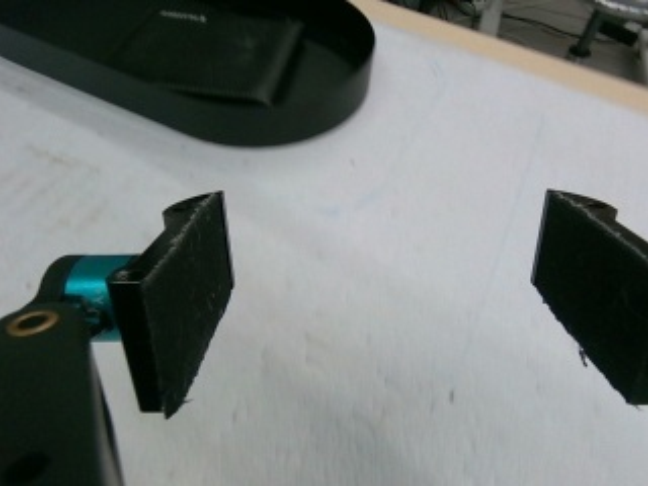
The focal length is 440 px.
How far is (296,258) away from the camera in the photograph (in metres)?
0.217

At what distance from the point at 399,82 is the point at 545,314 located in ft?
0.623

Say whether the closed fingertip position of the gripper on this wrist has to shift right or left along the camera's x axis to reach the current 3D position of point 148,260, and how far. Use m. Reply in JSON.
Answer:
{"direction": "left", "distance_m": 0.047}

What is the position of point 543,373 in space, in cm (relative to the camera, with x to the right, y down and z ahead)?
(9.6, 5.7, 18.7)

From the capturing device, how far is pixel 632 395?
0.079m

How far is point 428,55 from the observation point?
0.333m

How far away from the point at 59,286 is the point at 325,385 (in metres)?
0.119

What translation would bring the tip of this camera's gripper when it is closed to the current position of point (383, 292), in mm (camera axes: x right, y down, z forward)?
(14, 15, 96)

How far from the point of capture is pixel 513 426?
0.173 meters

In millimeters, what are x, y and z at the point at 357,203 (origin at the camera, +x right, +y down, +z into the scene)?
(18, -21, 240)

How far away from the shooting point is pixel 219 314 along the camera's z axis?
0.348ft

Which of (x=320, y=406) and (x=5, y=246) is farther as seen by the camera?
(x=5, y=246)

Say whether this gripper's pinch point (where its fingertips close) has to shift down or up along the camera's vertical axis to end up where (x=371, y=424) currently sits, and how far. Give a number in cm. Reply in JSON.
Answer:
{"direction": "down", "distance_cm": 6.3}

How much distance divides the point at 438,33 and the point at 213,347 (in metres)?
0.315

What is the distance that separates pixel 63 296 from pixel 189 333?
24 millimetres

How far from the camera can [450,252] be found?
22.3 cm

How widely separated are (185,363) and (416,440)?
0.377ft

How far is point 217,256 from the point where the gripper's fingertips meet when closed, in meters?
0.041

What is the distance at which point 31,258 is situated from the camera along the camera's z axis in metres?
0.207

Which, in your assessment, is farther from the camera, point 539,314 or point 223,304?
point 539,314

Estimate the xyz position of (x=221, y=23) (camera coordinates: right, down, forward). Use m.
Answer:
(-0.071, -0.153, 0.309)

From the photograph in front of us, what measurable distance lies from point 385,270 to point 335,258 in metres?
0.026

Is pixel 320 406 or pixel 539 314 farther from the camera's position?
pixel 539 314

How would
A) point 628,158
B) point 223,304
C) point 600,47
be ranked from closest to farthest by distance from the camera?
point 223,304 → point 628,158 → point 600,47

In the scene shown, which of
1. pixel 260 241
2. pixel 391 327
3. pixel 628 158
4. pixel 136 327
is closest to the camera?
pixel 136 327

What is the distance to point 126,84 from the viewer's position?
0.253 m

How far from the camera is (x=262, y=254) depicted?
0.710 feet
